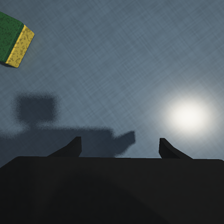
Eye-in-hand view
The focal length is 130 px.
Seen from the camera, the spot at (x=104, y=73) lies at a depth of 20 cm.
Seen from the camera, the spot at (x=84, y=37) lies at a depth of 21 cm.
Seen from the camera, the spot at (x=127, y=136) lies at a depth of 20 cm.
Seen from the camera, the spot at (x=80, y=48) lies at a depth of 21 cm.
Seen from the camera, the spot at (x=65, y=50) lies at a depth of 21 cm.
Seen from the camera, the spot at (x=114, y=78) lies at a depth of 20 cm.
